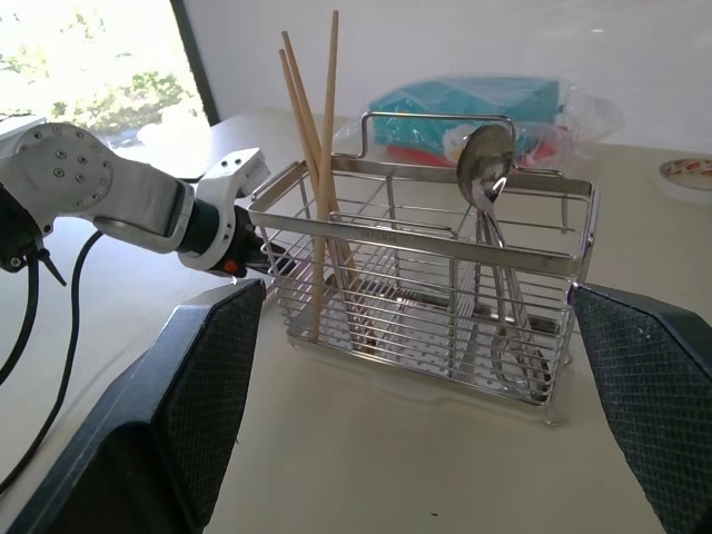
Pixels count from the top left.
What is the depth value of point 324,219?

32.3 cm

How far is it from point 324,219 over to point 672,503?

27.5 cm

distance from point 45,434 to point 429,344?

30.6 cm

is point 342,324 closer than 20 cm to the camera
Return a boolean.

false

